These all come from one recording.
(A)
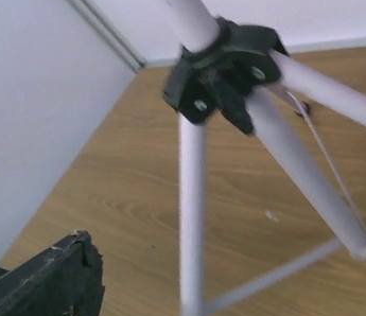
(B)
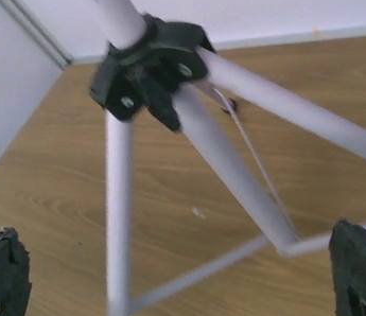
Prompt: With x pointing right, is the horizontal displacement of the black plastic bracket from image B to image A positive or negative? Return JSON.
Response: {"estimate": "positive"}

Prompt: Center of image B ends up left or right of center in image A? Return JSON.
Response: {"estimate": "right"}

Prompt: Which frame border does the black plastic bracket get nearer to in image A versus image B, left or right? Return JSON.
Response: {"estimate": "right"}

